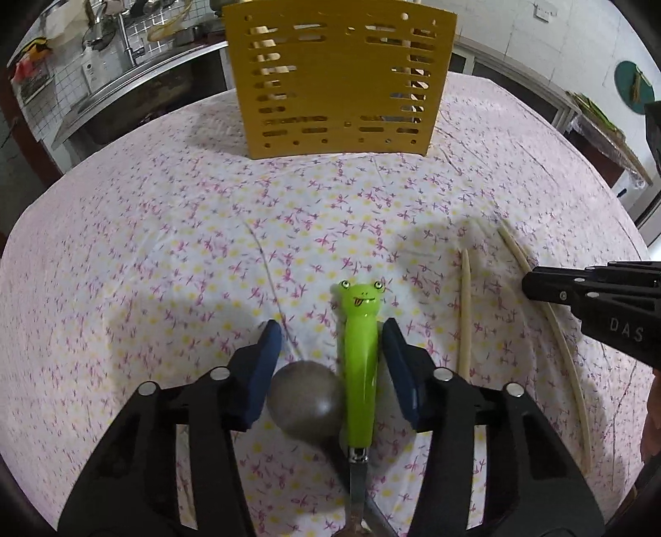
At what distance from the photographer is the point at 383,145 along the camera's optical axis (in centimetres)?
19.1

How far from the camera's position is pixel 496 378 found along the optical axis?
0.354 feet

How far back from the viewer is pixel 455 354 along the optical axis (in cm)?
11.7

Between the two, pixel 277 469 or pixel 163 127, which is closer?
pixel 277 469

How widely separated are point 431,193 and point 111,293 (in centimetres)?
24.1

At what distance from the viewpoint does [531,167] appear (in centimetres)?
20.3

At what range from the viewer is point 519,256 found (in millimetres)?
145

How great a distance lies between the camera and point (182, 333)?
0.119m

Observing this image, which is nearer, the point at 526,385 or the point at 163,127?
the point at 526,385

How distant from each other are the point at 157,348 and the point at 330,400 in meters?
0.099

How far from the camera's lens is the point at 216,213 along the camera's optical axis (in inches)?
6.29

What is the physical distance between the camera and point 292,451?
94mm

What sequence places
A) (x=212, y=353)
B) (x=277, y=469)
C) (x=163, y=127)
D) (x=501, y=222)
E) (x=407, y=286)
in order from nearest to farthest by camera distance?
1. (x=277, y=469)
2. (x=212, y=353)
3. (x=407, y=286)
4. (x=501, y=222)
5. (x=163, y=127)

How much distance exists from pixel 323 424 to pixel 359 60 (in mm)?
211

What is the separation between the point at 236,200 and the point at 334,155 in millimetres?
86

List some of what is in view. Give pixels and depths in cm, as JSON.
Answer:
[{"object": "metal spoon", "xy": [306, 405], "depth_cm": 10.5}, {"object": "desk", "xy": [124, 248], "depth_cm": 14.5}, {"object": "yellow slotted utensil holder", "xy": [339, 79], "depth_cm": 14.0}, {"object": "green frog-handled utensil", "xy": [360, 364], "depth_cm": 10.7}]

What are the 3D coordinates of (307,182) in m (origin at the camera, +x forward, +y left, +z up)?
(0.174, 0.016, 0.057)

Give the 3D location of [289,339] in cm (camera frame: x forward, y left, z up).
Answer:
(12.1, 2.0, -3.7)
